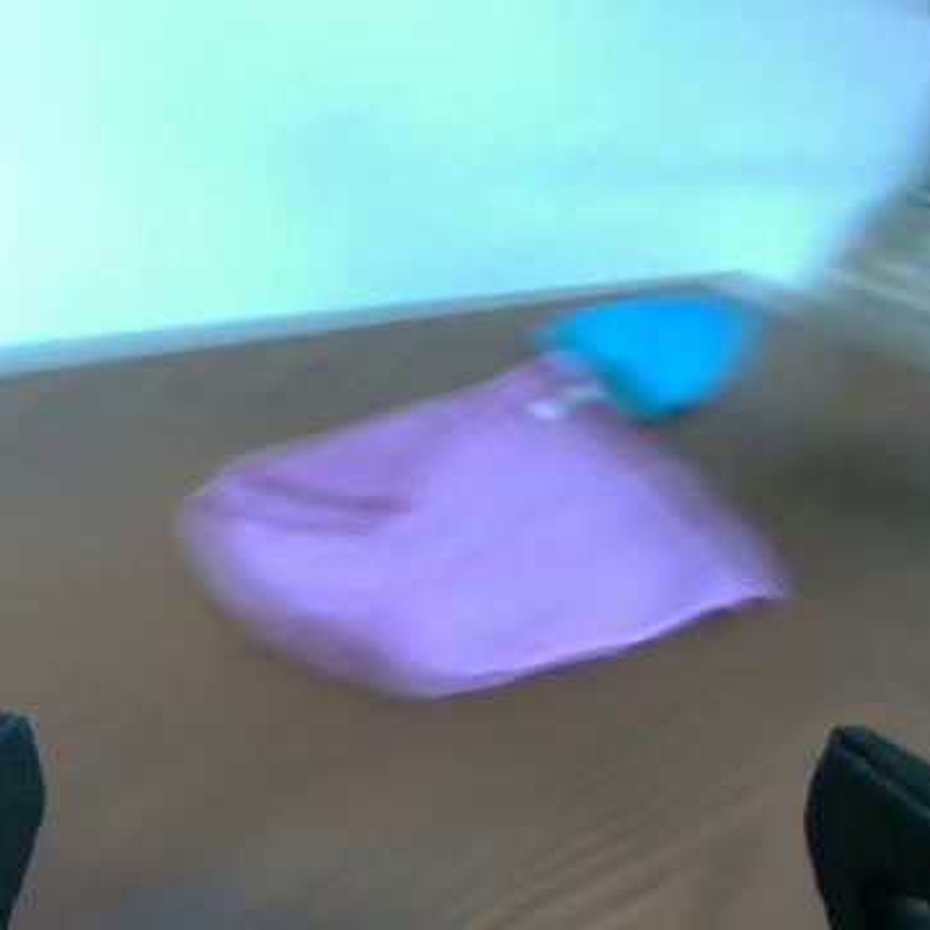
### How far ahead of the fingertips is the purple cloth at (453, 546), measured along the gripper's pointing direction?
In the pointing direction, the distance still to close between the jaws and the purple cloth at (453, 546) is 33.1 centimeters.

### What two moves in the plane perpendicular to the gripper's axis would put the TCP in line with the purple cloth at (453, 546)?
The sideways and vertical offset from the gripper's axis to the purple cloth at (453, 546) is 2.0 centimeters right and 17.5 centimeters down.

